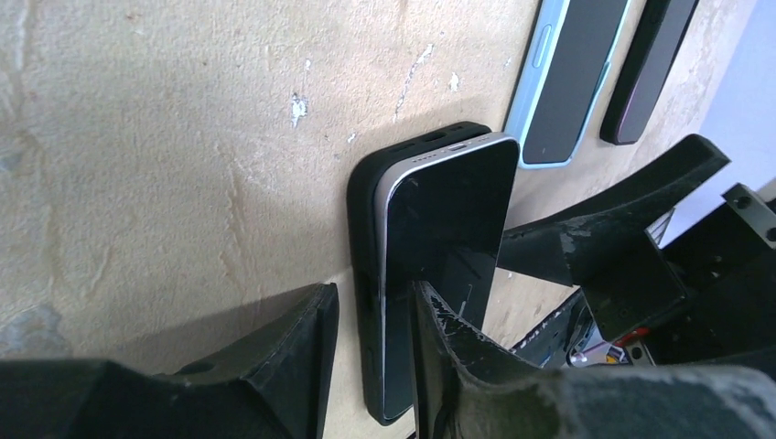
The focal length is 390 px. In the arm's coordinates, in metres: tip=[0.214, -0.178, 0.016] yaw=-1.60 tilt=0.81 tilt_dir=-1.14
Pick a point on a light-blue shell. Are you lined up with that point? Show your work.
Light-blue shell: pixel (528, 90)
Where the gripper would land if lowered vertically: (373, 289)
Error right in the picture: about 0.098 m
Error up in the picture: about 0.061 m
Picture right, in the arm's axes = (cos(yaw), sin(yaw)) = (cos(-1.60), sin(-1.60)) = (-0.029, -1.000)
Picture up, in the arm's axes = (-sin(yaw), cos(yaw)) = (1.000, -0.029)
Move = error right * picture right + error up * picture up = 0.098 * (-0.029, -1.000) + 0.061 * (1.000, -0.029) = (0.058, -0.100) m
New position = tip + move = (0.214, -0.178) + (0.058, -0.100) = (0.272, -0.278) m
Length of the move = sqrt(0.058^2 + (-0.100)^2) = 0.116 m
Lined up (within 0.02 m)? 0.116 >= 0.02, so no
